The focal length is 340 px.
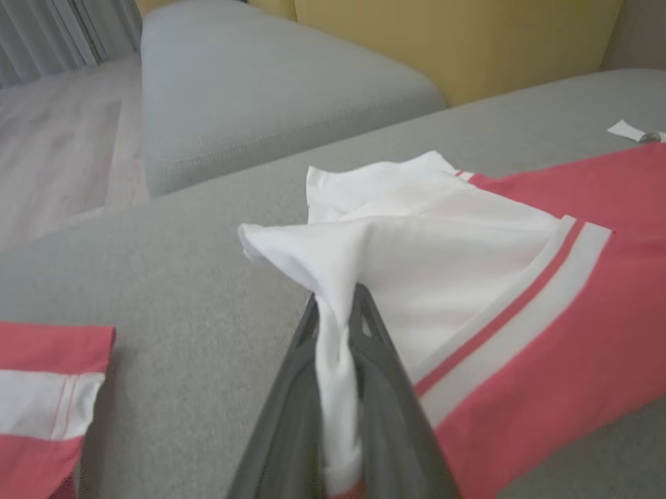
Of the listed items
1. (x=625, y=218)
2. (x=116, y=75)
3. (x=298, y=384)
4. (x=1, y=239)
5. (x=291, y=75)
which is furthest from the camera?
(x=116, y=75)

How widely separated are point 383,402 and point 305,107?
0.58 meters

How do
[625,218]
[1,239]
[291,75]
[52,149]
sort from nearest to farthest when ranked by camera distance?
1. [625,218]
2. [291,75]
3. [1,239]
4. [52,149]

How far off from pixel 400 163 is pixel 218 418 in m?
0.26

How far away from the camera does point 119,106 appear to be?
1885mm

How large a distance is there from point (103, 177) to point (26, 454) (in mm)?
1384

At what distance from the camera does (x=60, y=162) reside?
1426mm

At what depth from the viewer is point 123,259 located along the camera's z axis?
0.968ft

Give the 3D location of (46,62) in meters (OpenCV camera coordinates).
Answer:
(-2.343, -1.532, 2.756)

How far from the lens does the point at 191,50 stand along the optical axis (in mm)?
948

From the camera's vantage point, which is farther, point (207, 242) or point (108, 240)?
point (108, 240)

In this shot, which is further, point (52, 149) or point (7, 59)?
point (7, 59)

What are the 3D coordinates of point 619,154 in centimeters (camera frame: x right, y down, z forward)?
(26.1, -8.7, 30.0)

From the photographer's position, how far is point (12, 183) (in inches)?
52.75

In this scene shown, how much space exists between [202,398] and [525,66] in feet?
2.32

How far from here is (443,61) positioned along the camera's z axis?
26.52 inches

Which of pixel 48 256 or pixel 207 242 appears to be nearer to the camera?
pixel 207 242

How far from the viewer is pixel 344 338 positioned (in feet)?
0.27

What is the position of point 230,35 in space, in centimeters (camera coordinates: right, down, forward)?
(-31.2, -65.5, 105.6)

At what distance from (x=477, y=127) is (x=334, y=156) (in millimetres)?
167

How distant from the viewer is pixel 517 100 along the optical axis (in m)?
0.45

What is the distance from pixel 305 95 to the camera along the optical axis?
0.60 m

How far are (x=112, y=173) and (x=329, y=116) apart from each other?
3.554ft
